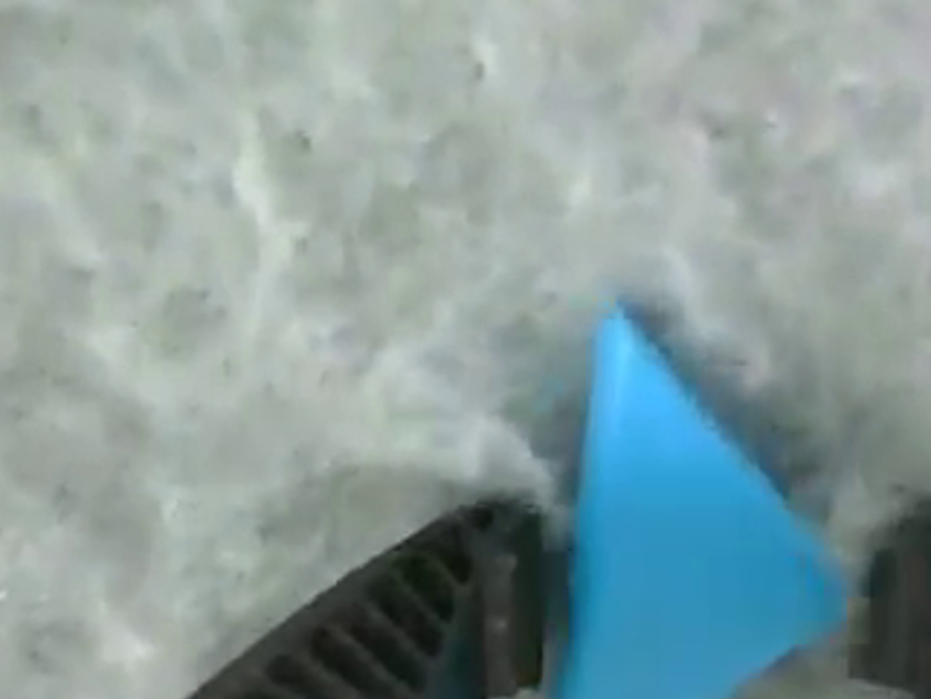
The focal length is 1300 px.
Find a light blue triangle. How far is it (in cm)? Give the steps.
Position in the image: (703, 581)
Endpoints: (573, 559), (849, 595)
Size in pixels = √((849 - 573)² + (595 - 559)²) = 278 px
Actual size ≈ 2.6 cm
Distance from the camera = focal length · actual size / size in pixels = 1300 · 2.6 / 278 = 12.2 cm
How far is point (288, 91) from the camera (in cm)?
10.3
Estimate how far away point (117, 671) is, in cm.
11.7
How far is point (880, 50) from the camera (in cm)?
10.7
